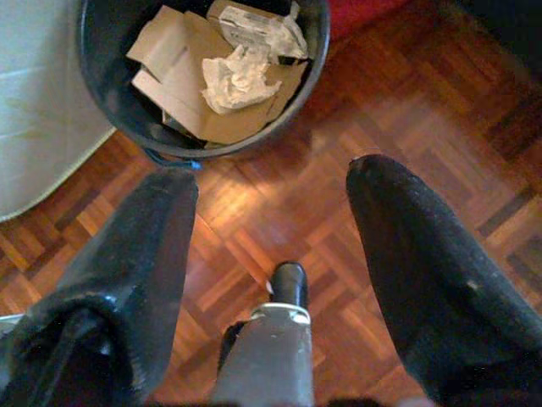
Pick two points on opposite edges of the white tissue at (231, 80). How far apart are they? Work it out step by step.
Actual span ≈ 10.5 cm
Edge pixels: (202, 91), (266, 67)
Apparent span = √((266 - 202)² + (91 - 67)²) = 68 px
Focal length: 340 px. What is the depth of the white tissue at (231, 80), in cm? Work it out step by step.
Depth = focal length · actual span / apparent span = 340 · 10.5 / 68 = 52.5 cm
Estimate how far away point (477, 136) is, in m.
0.641
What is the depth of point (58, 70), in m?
0.486
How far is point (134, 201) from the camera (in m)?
0.072
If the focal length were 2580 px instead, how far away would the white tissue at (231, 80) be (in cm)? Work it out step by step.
Depth = focal length · actual span / apparent span = 2580 · 10.5 / 68 = 398.4 cm
